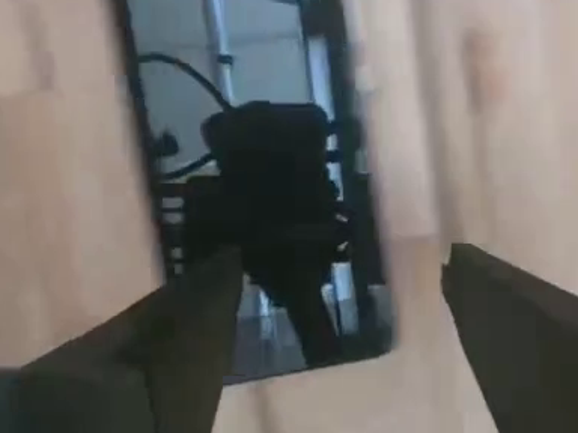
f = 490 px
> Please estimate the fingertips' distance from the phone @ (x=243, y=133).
Measured at the fingertips, my distance to the phone @ (x=243, y=133) is 58 mm.
